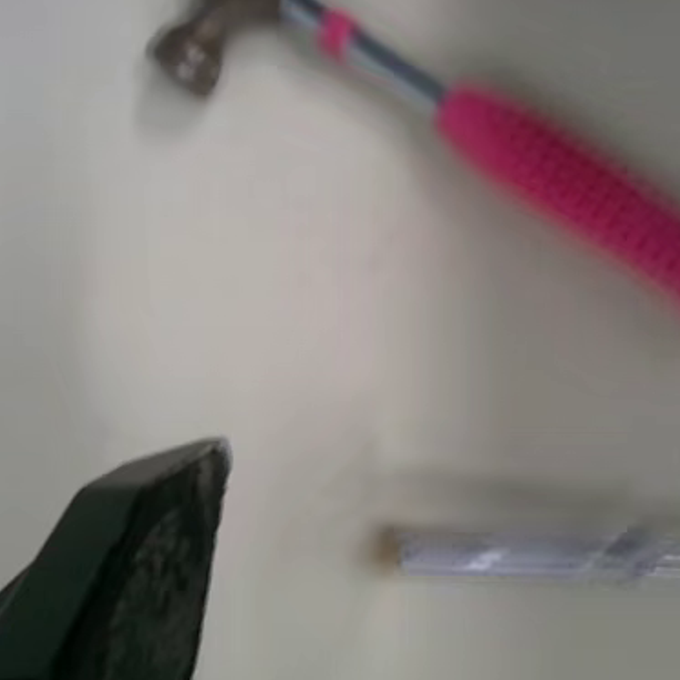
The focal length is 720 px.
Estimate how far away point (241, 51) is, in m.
0.185
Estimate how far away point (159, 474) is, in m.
0.078
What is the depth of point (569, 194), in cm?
17.3
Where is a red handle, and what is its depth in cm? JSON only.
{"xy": [573, 185], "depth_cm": 17.2}
